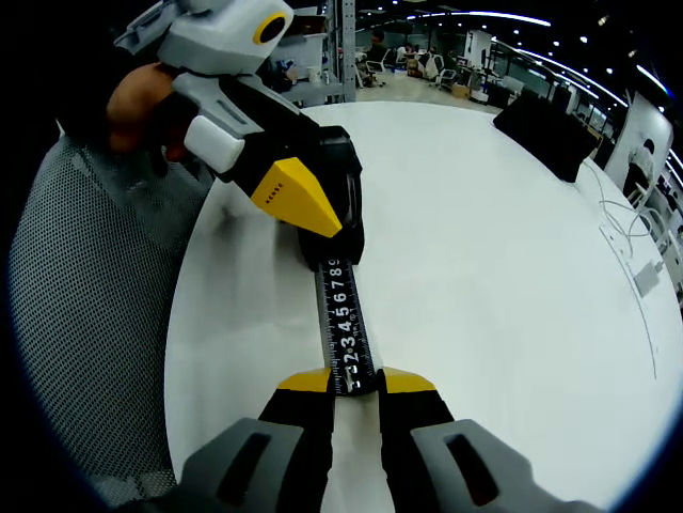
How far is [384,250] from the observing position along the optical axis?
7.01 inches

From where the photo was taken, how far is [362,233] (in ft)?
0.505

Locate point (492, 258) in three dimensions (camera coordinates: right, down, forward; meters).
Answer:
(0.125, -0.004, 0.171)

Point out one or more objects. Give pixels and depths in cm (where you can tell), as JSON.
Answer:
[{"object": "blade", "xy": [339, 310], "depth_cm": 13.2}, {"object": "tape measure case", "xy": [339, 214]}]

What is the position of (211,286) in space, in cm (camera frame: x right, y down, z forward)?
(-11.5, 2.0, 16.3)

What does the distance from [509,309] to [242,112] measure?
9.15 inches

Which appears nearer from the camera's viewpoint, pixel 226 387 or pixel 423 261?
pixel 226 387

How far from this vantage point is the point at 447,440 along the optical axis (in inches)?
1.98

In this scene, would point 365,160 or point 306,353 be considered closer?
point 306,353

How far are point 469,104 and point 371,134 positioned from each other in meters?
4.119

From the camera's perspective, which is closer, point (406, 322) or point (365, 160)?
point (406, 322)

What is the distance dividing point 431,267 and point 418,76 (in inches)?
221.92

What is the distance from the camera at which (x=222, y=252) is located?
0.598 ft

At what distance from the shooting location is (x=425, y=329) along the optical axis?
0.140m

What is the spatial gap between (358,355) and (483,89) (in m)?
5.230

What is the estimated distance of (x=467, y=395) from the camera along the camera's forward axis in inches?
4.41

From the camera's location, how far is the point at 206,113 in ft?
0.265

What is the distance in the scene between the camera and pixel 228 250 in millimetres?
183
